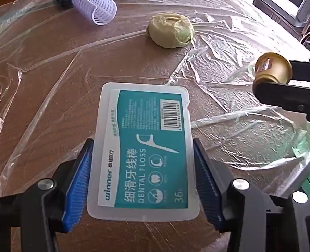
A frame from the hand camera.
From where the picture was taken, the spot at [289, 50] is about 29.1 cm away.
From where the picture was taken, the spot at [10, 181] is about 13.9 cm away.
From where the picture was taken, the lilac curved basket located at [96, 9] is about 23.2 cm away.
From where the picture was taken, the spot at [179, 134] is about 11.4 cm away.
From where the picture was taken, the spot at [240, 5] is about 35.1 cm away.
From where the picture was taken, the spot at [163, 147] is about 10.9 cm away.
